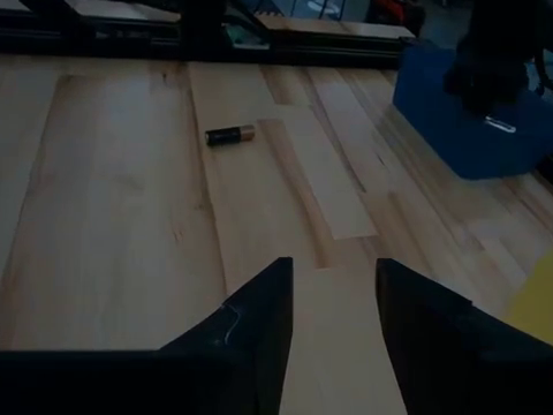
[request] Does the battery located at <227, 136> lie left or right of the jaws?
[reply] Left.
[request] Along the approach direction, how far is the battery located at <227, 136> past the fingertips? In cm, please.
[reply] 26.8 centimeters.
